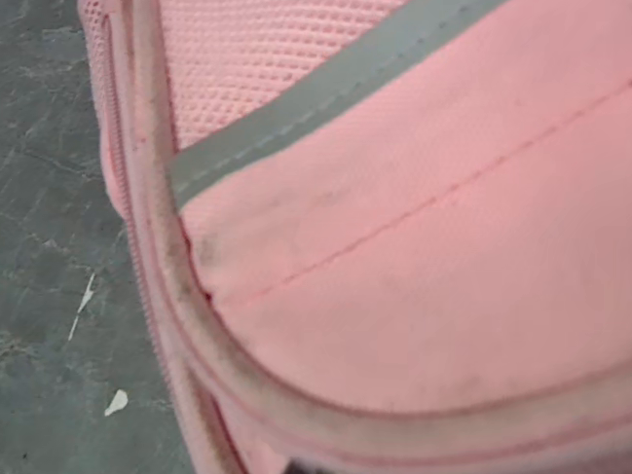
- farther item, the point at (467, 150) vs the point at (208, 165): the point at (208, 165)
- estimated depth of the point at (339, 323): 9.2 cm
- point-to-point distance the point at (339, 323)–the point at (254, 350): 1.3 cm
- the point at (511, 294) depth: 8.1 cm
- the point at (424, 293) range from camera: 8.7 cm
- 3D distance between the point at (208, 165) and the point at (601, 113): 6.2 cm
